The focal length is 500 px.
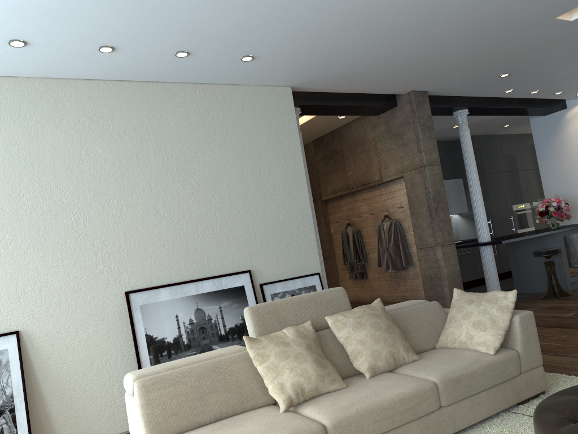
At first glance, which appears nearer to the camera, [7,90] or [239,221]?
[7,90]

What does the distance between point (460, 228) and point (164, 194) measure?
25.6 ft

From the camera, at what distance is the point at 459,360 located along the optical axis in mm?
3214

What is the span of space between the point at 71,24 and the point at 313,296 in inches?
97.2

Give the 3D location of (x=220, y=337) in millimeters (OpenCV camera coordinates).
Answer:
(-610, 1080, 4488)

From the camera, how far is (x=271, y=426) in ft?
8.34

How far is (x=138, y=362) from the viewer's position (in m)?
4.10

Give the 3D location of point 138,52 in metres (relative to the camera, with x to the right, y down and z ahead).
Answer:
(-1.20, -1.31, 3.97)

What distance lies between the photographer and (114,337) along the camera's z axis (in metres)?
4.15

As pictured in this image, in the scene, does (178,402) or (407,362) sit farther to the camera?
(407,362)

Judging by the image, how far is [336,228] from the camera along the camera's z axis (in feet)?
26.7

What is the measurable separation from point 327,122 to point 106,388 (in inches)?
183

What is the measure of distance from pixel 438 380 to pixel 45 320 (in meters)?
2.96

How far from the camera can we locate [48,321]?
3.93m

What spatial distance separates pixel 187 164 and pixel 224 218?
62cm

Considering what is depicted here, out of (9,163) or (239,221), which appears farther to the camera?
(239,221)

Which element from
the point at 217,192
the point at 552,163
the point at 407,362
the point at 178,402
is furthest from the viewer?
the point at 552,163

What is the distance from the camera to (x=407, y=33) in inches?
175

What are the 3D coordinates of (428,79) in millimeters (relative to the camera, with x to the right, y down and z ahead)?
(1661, -1628, 5953)

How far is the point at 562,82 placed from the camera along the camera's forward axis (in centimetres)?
712

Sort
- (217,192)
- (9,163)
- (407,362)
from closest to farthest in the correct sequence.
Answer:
(407,362)
(9,163)
(217,192)

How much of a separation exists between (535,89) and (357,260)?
3.59 metres

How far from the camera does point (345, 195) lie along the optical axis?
7.86 meters
